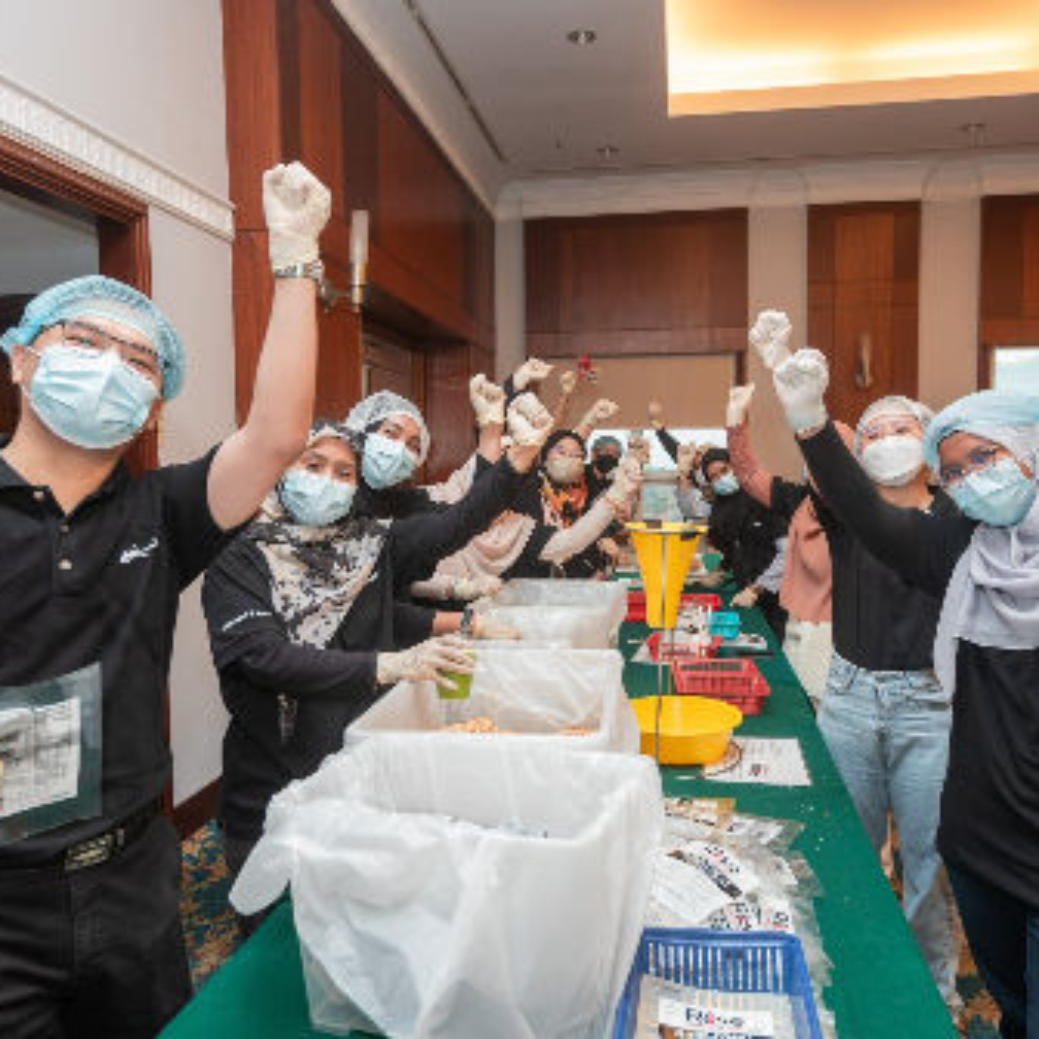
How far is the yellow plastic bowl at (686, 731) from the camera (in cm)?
167.6
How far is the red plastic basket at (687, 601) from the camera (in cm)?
325.0
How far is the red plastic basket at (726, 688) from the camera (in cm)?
206.0
